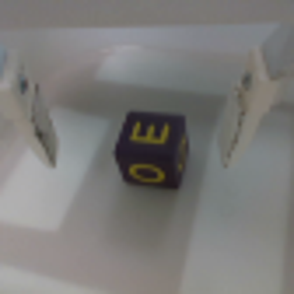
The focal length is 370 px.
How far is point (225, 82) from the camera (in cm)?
27.0
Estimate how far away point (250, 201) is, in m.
0.214
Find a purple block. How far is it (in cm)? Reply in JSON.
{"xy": [148, 152], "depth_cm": 20.0}
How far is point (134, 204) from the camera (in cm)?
22.1
